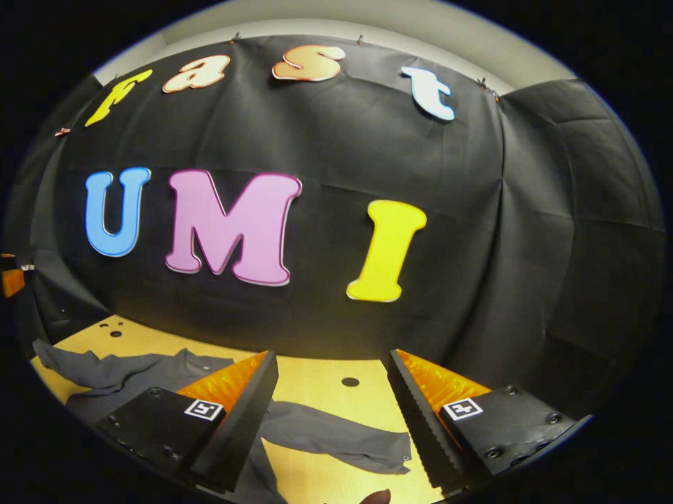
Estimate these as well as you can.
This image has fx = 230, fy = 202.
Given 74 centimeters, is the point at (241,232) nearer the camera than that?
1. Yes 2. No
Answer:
1.
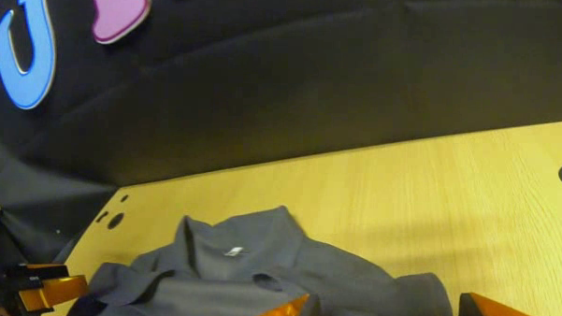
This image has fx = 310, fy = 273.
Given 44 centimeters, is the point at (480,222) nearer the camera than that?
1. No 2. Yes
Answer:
2.
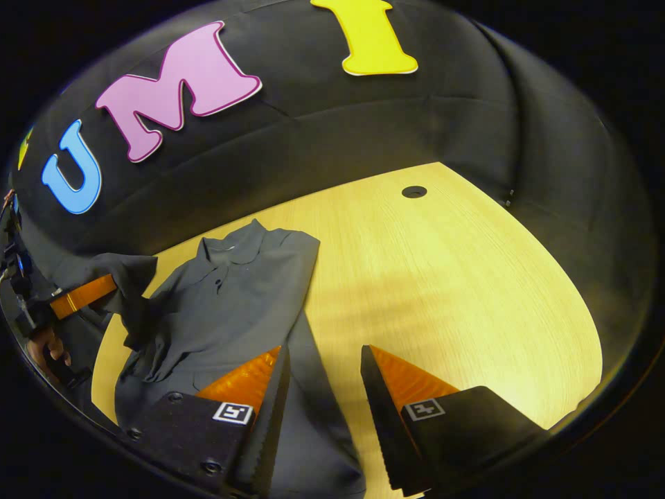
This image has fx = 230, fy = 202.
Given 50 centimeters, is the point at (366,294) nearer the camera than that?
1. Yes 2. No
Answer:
1.
